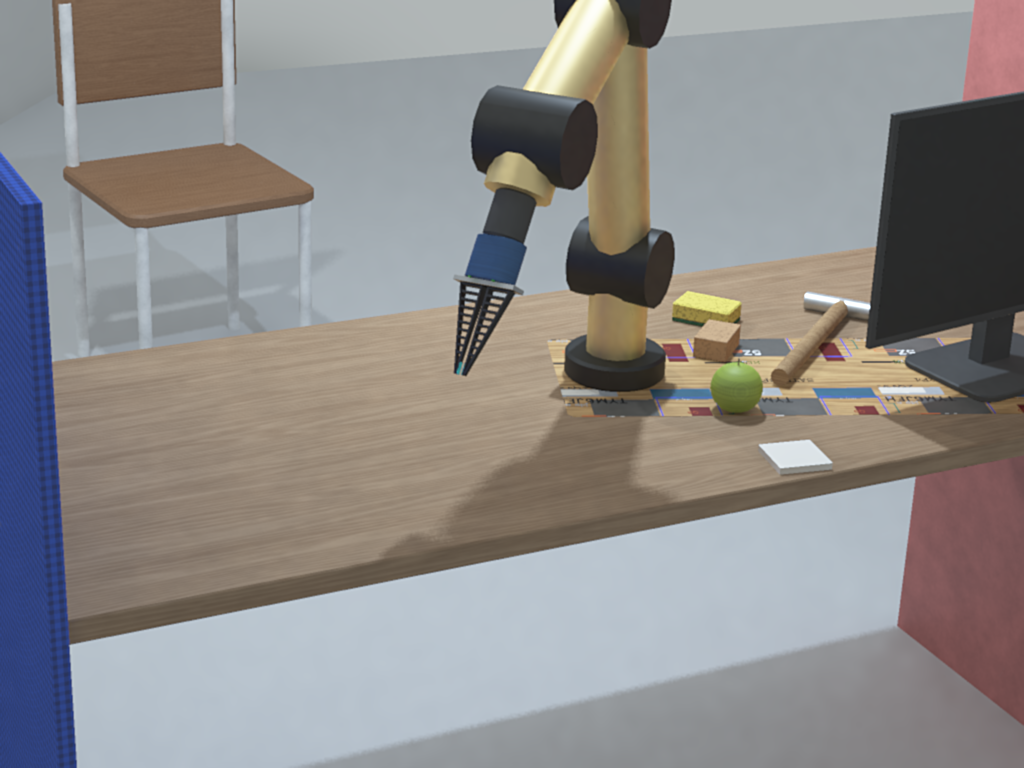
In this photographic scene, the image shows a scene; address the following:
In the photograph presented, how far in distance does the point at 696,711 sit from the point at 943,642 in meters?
0.483

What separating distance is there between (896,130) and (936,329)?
1.022 ft

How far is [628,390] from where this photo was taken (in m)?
2.666

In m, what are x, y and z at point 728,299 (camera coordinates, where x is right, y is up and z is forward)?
(0.315, 0.123, 2.924)

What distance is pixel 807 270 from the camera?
10.290ft

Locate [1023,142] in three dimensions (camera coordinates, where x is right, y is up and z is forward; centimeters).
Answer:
(67.4, 31.8, 264.8)

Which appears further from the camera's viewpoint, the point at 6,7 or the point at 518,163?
the point at 6,7

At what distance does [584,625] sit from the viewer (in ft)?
11.751

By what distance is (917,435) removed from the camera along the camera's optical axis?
2.573 metres

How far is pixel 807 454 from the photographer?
248.8 centimetres

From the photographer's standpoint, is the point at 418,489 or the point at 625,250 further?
the point at 625,250

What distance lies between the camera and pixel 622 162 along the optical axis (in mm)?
2541

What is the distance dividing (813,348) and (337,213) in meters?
3.037

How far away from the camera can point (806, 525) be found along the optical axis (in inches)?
156.38

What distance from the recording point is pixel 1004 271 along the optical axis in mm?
2717

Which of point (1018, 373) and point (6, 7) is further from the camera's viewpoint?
point (6, 7)

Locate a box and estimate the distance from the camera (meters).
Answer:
(716, 340), 2.770 meters

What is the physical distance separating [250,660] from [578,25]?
4.861 ft

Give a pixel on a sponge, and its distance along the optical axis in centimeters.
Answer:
(705,309), 288.6 centimeters
